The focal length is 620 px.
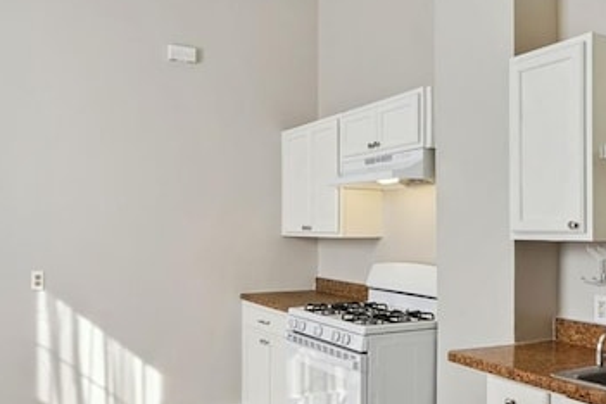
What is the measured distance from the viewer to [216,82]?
4.36 metres

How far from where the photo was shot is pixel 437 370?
3029mm

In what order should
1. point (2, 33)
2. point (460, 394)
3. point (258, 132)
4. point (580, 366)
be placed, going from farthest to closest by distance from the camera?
point (258, 132), point (2, 33), point (460, 394), point (580, 366)

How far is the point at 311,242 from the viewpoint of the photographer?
466cm

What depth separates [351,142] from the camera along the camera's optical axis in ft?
12.2

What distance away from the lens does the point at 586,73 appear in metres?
2.28

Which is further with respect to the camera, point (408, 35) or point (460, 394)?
point (408, 35)

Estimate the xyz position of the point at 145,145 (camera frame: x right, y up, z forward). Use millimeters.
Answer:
(-1039, 367, 4090)

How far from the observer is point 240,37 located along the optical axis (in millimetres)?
4457

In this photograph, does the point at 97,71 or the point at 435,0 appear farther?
the point at 97,71

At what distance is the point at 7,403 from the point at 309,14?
11.0ft

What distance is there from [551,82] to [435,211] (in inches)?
43.7

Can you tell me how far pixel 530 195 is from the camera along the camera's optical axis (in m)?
2.48

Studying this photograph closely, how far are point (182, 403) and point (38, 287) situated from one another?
122 cm

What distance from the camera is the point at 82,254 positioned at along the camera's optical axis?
3.84 m

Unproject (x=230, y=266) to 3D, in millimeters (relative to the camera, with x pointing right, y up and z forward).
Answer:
(-513, -460, 4334)

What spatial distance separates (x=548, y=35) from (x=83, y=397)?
10.8 feet

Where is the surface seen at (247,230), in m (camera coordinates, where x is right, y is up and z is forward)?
(-0.40, -0.21, 4.41)

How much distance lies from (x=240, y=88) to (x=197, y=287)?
1438 mm

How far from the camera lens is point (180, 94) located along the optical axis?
13.9ft

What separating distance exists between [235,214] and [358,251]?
90 cm

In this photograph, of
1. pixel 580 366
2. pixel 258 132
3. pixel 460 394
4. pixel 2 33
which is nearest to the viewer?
pixel 580 366

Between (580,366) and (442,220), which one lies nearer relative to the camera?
(580,366)
